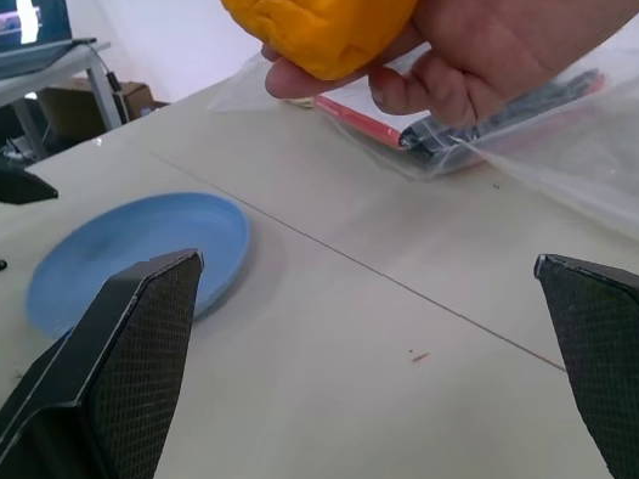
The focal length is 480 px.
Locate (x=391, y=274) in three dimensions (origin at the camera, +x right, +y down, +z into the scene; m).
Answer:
(0.057, 0.028, 0.384)

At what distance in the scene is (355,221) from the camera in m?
0.45

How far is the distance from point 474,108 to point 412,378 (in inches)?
6.95

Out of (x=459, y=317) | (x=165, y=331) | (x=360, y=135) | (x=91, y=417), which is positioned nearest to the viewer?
(x=91, y=417)

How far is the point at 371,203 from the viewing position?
466 mm

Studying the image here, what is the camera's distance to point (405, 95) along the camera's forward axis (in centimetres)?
19.4

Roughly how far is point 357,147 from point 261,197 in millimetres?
132

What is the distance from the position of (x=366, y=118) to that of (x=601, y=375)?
0.44 metres

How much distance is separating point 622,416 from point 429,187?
0.41 meters

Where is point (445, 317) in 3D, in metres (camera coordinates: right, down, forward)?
(0.088, 0.055, 0.340)

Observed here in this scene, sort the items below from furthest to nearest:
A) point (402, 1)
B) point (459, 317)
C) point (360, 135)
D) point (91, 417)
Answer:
1. point (360, 135)
2. point (459, 317)
3. point (402, 1)
4. point (91, 417)

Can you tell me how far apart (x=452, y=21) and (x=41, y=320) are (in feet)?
1.24

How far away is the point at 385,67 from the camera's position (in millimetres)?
198

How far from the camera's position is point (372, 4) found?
5.87 inches

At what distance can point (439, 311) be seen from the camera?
345 millimetres

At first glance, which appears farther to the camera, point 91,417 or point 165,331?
point 165,331

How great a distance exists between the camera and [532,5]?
0.528 feet

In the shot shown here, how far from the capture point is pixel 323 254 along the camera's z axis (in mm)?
414

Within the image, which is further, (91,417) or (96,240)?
(96,240)

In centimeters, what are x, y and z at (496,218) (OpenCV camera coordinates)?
(15.1, -1.8, 41.7)

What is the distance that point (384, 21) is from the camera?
158 mm

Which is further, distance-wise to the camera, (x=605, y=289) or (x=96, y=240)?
(x=96, y=240)
